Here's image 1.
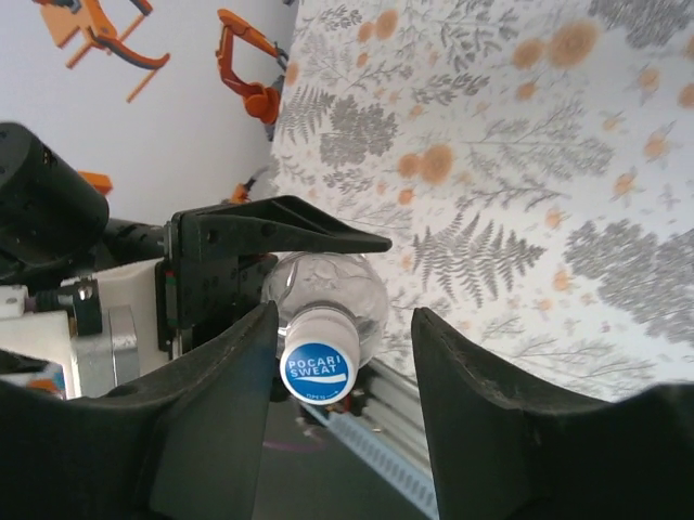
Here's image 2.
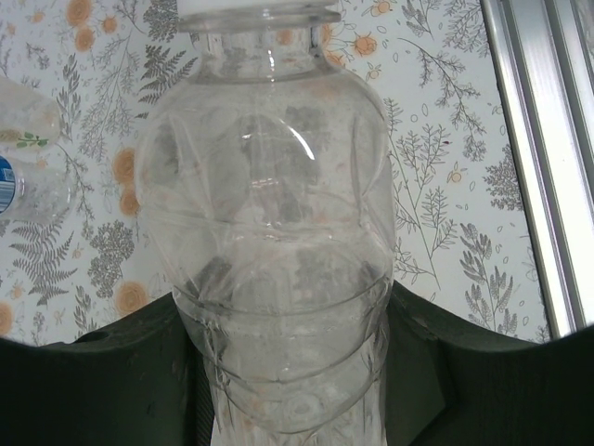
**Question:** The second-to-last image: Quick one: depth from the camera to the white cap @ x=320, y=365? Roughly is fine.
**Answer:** Approx. 159 mm

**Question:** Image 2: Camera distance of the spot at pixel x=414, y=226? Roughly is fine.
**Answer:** Approx. 308 mm

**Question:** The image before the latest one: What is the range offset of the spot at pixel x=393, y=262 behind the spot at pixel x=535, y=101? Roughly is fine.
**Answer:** Approx. 123 mm

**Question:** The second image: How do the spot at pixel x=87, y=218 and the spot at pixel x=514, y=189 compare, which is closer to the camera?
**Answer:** The spot at pixel x=514, y=189

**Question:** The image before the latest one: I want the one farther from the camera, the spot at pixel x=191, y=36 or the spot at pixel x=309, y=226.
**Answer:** The spot at pixel x=191, y=36

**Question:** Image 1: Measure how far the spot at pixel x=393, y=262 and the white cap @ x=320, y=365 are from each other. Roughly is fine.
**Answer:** Approx. 387 mm

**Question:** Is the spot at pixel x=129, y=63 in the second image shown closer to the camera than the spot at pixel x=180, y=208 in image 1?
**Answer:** Yep

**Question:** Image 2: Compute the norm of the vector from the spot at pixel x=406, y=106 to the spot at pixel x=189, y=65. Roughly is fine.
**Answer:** Approx. 232 mm

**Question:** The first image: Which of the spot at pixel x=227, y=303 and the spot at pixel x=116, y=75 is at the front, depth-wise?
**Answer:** The spot at pixel x=227, y=303

